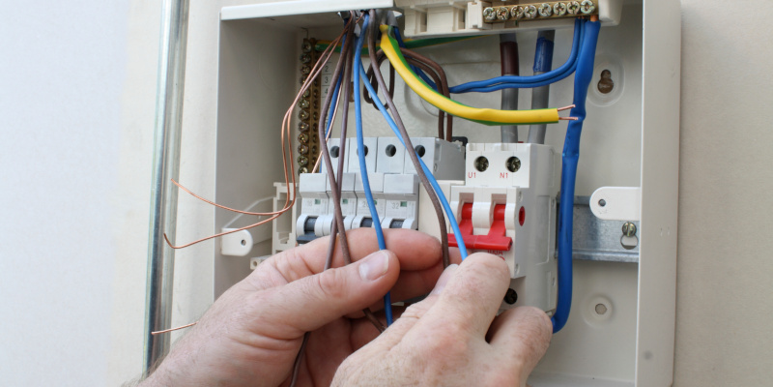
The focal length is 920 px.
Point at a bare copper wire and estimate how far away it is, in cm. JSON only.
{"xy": [285, 157], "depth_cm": 60.2}
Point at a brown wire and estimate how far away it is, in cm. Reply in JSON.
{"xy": [411, 149], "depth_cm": 50.0}
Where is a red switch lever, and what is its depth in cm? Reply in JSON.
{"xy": [483, 240], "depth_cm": 49.3}
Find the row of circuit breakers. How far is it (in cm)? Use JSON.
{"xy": [472, 192], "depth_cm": 50.9}
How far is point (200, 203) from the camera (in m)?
0.70
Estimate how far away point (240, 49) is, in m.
0.60
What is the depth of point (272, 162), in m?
0.64
